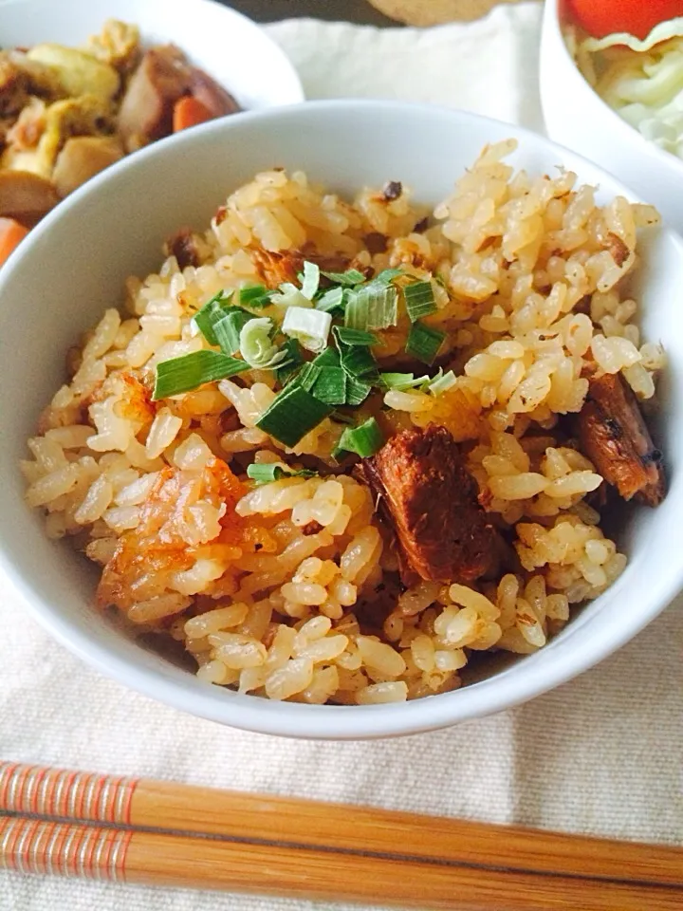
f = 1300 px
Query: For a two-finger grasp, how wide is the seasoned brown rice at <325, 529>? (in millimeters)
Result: 108 millimetres, roughly.
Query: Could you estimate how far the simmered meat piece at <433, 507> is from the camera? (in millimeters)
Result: 197 millimetres.
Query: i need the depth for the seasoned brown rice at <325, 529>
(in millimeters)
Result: It's 200 millimetres away.
